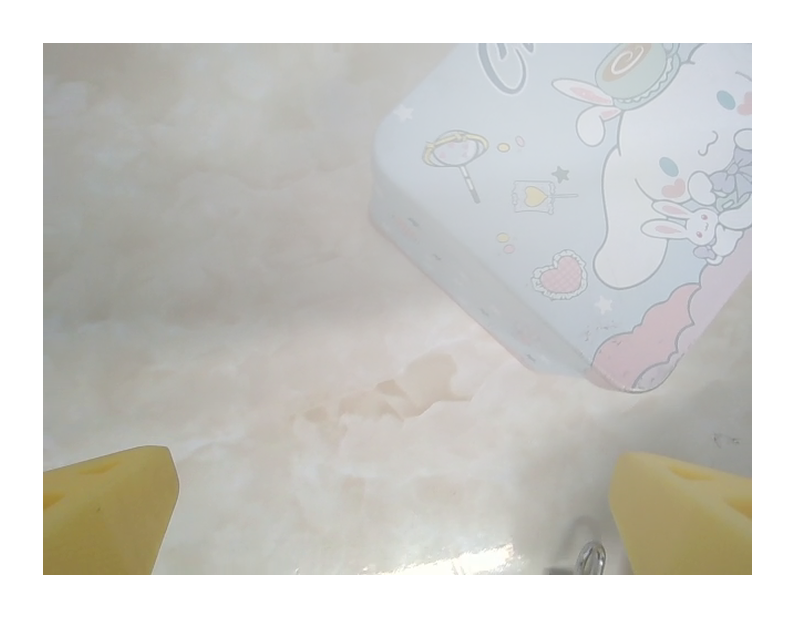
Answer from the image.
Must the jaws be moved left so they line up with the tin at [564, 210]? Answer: No
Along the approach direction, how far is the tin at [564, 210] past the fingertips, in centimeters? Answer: 7.6 cm
